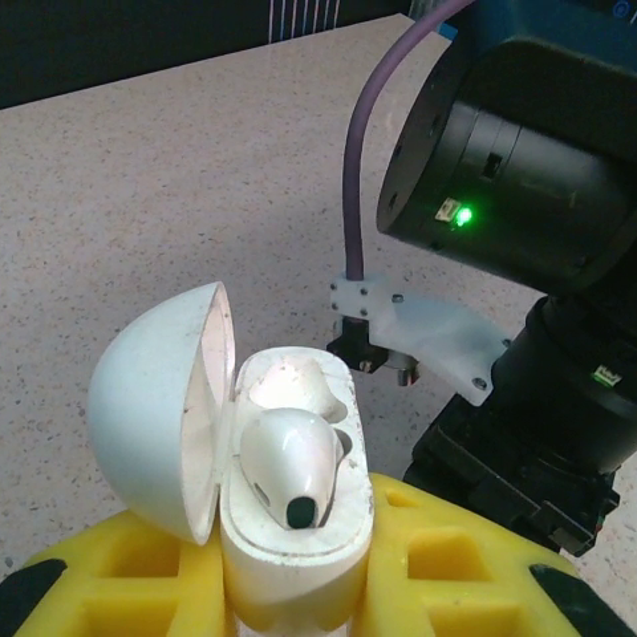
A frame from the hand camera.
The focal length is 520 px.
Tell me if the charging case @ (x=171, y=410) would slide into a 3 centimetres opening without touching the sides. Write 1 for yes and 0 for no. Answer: 0
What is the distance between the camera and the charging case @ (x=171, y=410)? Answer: Around 6.3 centimetres
